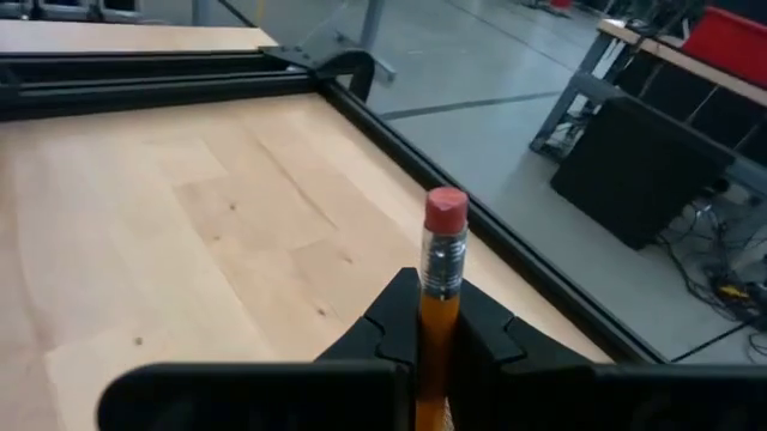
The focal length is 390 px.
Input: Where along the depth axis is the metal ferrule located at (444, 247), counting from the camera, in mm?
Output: 73 mm
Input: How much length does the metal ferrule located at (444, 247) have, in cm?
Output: 1.3 cm
